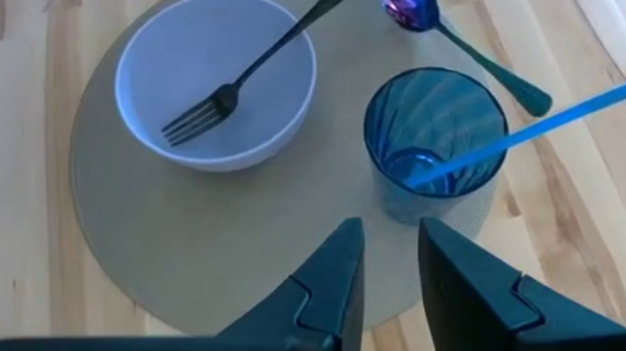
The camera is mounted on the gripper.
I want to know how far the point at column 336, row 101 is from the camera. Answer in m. around 0.413 meters
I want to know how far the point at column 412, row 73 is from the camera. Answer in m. around 0.283 meters
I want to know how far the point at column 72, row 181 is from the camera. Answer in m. around 0.406 meters
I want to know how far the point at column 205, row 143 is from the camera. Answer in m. around 0.395 meters
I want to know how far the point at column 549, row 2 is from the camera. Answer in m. around 0.432 meters
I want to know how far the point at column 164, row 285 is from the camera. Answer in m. around 0.367 meters
